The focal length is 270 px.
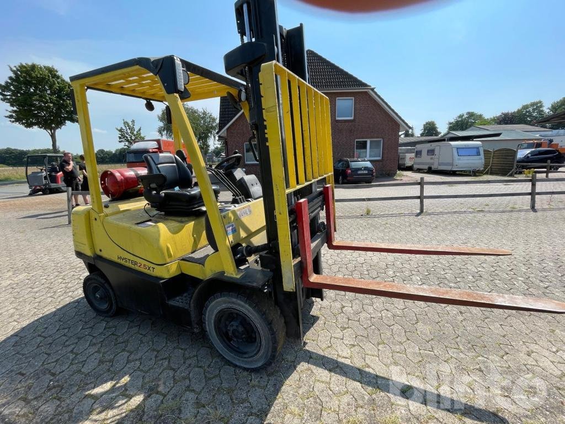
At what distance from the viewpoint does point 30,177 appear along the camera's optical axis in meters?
15.8

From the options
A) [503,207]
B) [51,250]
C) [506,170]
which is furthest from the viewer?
[506,170]

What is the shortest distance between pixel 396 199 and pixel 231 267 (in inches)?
268

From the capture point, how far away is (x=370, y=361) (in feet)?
8.18

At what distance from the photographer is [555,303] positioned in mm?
1821

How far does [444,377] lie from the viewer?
2.27m

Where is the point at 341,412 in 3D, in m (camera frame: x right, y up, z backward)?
(0.45, -1.52, -2.01)

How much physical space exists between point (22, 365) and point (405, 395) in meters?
3.59

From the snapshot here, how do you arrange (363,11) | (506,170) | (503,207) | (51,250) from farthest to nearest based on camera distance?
(506,170)
(503,207)
(51,250)
(363,11)

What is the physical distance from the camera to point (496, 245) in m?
5.24

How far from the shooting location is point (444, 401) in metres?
2.05

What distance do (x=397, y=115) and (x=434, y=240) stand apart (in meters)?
15.7

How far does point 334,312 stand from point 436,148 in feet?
76.2

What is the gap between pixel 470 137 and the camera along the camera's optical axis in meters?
35.8

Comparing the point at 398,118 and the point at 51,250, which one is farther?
the point at 398,118

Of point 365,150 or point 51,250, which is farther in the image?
point 365,150

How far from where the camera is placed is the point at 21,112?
1040 inches

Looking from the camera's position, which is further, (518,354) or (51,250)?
(51,250)

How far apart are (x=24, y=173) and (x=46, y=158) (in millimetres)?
22943

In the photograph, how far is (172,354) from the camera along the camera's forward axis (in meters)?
2.69

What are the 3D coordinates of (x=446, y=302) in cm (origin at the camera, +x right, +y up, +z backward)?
(119, -66, -193)

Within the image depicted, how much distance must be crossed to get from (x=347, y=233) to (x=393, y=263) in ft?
6.45

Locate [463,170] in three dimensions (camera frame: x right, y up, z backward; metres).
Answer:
(14.62, 3.32, -21.42)
